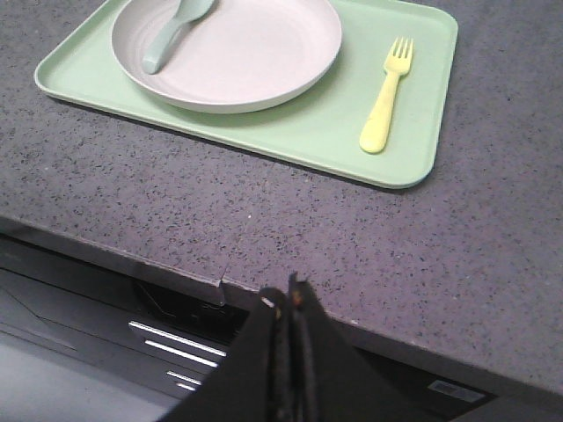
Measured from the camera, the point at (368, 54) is 45.7 cm away.
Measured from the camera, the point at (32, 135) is 38.4 cm away.
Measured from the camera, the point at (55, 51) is 43.2 cm away.
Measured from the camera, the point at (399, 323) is 29.1 cm away.
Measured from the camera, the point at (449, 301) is 30.1 cm away.
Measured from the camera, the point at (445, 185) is 36.0 cm away.
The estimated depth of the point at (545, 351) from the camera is 28.2 cm.
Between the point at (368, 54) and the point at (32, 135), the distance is 33.3 cm.
